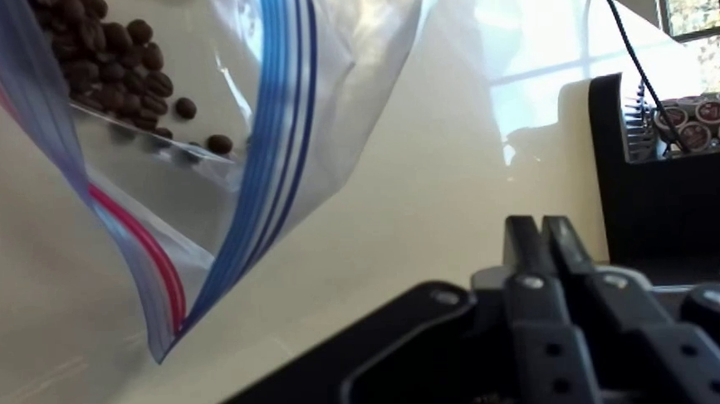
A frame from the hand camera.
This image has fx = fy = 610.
Not the pixel distance, the real one: how far is the surface at [141, 59] from the surface at [135, 97]?
about 0.015 m
Tell me how far into the scene the surface at [698, 133] sits, measured from the camera.
about 0.920 m
Distance of the surface at [135, 97] from the lens?
about 0.230 m
